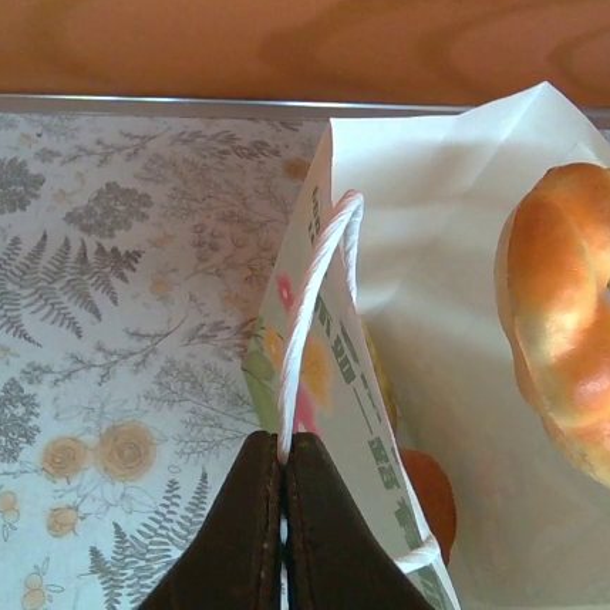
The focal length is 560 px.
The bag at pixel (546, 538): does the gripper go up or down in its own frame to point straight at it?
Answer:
You'd move down.
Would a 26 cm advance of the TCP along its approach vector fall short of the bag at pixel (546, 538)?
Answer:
no
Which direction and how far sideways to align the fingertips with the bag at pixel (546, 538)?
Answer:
Approximately 5.3 in to the right.
